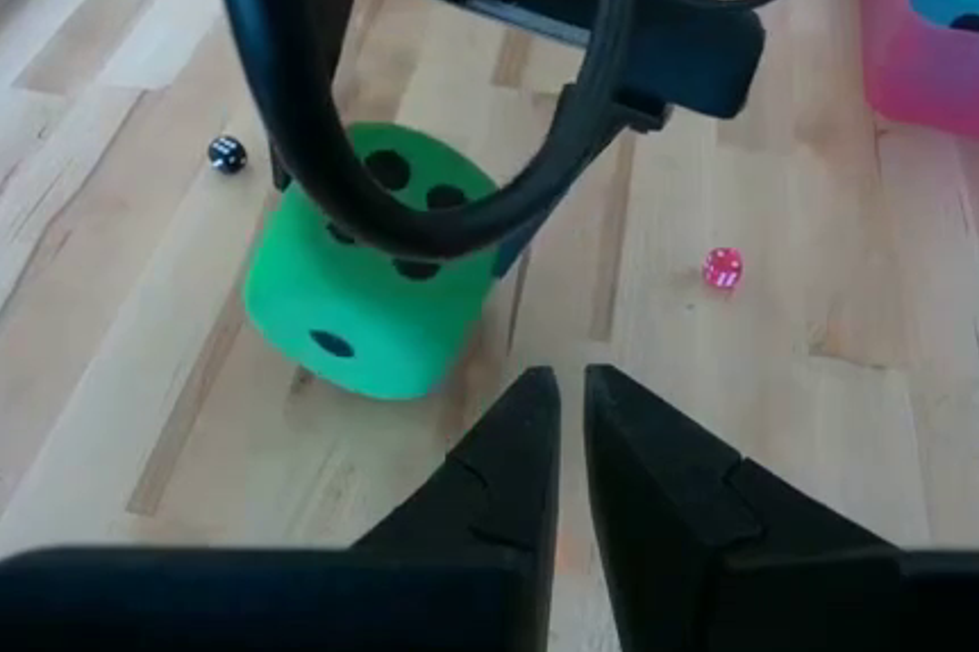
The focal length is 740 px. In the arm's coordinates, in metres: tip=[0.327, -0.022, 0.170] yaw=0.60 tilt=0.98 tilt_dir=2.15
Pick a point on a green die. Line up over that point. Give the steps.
Green die: at (366, 314)
Going straight down, the gripper lands at: (517, 626)
Gap right in the picture: about -0.053 m
Gap up in the picture: about 0.080 m
Picture right, in the arm's axes = (cos(yaw), sin(yaw)) = (cos(0.60), sin(0.60)) = (0.825, 0.565)
Picture up, in the arm's axes = (-sin(yaw), cos(yaw)) = (-0.565, 0.825)
Move = gap right * picture right + gap up * picture up = -0.053 * (0.825, 0.565) + 0.080 * (-0.565, 0.825) = (-0.089, 0.036) m
Target = tip + move = (0.327, -0.022) + (-0.089, 0.036) = (0.238, 0.014) m
Distance to move = sqrt((-0.089)^2 + 0.036^2) = 0.096 m
Lined up before the move (within 0.02 m)? 0.096 >= 0.02, so no
